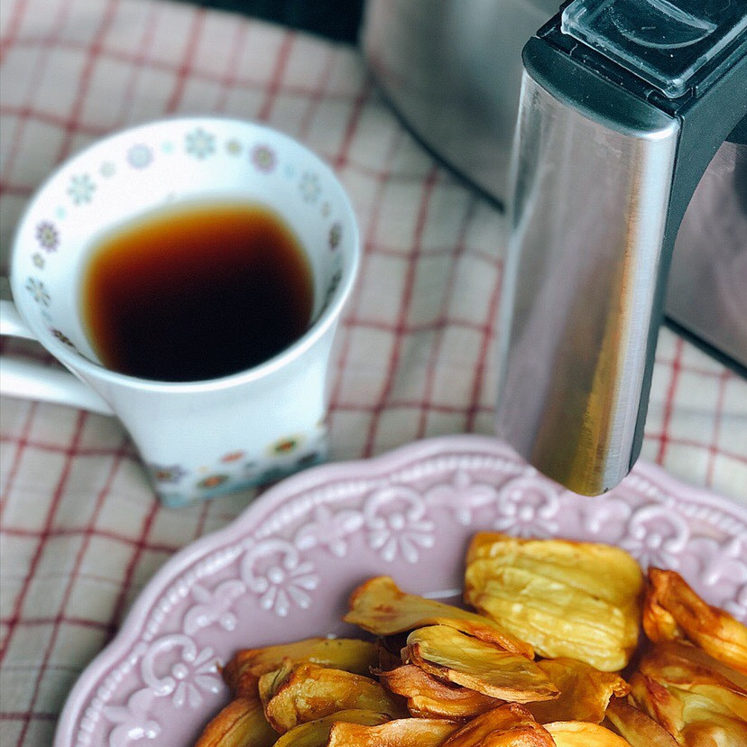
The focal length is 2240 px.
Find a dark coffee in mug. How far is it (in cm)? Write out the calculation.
Position in the image: (197, 290)
Opposite edges: (84, 313), (309, 270)
Span in pixels = sqrt((309 - 84)^2 + (313 - 270)^2) = 229 px
True span: about 5.7 cm
Distance = focal length * true span / span in pixels = 2240 * 5.7 / 229 = 55.8 cm
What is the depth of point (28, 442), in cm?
59.0
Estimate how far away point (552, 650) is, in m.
0.520
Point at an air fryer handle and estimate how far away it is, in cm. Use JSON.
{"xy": [631, 176], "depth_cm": 44.5}
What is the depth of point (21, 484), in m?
0.582
